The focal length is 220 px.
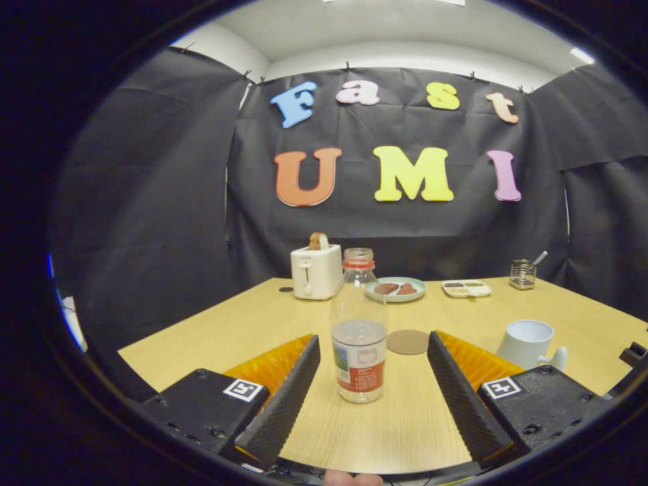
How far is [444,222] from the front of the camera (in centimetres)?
80.4

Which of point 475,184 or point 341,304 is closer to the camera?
point 341,304

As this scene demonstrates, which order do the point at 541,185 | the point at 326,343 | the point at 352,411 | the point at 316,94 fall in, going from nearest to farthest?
the point at 352,411
the point at 326,343
the point at 541,185
the point at 316,94

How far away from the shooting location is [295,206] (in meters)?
0.95

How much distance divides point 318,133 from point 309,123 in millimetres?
98

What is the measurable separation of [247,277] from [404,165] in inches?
36.60

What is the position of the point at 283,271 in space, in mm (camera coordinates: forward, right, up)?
(974, -186, -140)

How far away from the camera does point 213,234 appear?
95.1 cm

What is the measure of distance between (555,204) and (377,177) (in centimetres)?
97.4

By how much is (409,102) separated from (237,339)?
1.30 metres

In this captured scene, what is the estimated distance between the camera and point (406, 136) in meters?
0.87

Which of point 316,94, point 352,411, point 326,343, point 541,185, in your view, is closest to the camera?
point 352,411

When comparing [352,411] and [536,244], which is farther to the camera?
[536,244]

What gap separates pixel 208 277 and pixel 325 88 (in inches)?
49.93

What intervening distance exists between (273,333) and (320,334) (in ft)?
0.33

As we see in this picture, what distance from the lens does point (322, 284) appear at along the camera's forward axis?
2.042 ft

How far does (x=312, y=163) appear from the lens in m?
0.95

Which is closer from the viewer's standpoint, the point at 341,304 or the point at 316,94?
the point at 341,304

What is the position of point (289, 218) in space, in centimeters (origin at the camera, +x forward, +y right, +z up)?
(95.6, -15.1, 12.2)

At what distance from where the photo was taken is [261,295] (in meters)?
0.65

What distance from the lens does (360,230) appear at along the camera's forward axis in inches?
34.58

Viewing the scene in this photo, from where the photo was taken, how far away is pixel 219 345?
357 millimetres

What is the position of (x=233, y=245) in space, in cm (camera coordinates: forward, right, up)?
(103.7, -45.1, -0.9)
